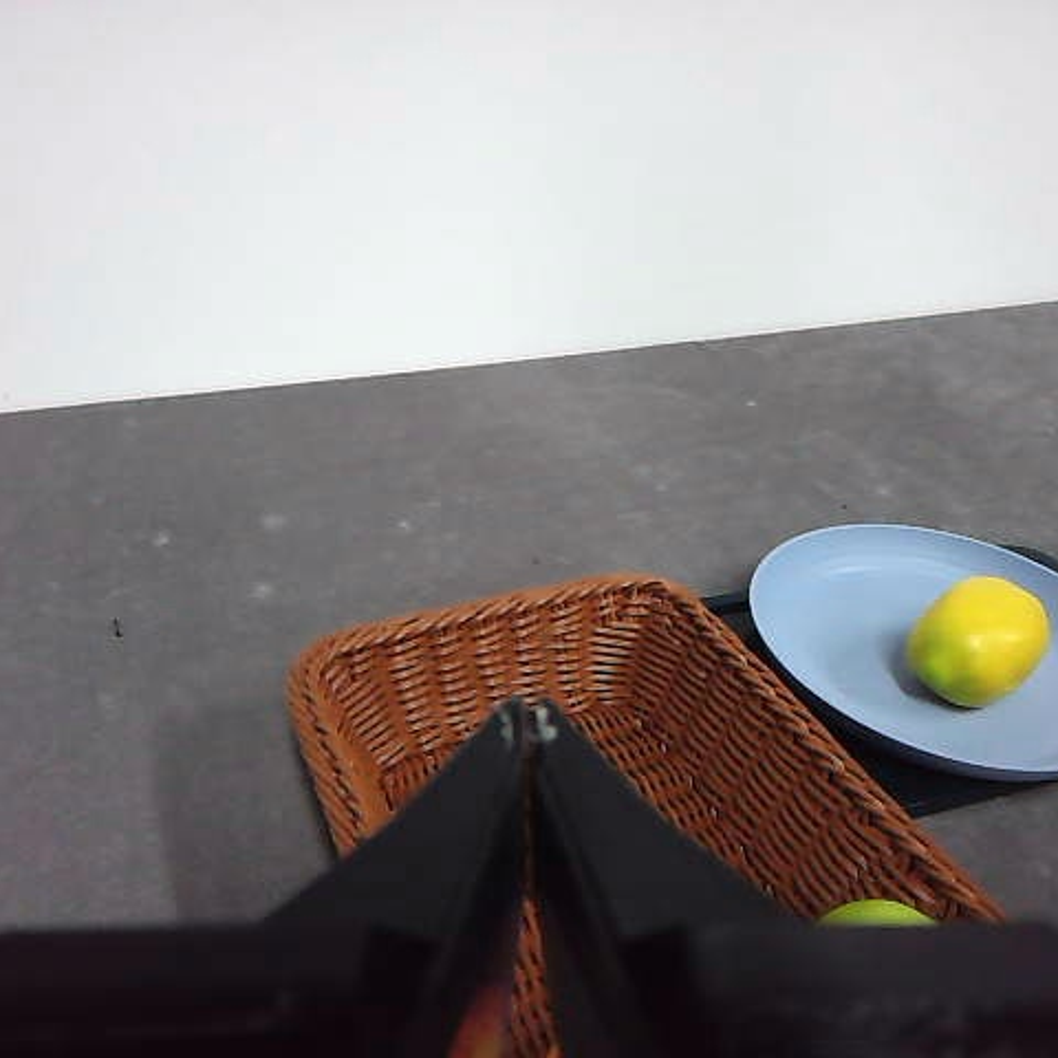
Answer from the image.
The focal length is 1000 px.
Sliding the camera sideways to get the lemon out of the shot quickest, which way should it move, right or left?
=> Left.
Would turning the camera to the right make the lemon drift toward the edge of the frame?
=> No.
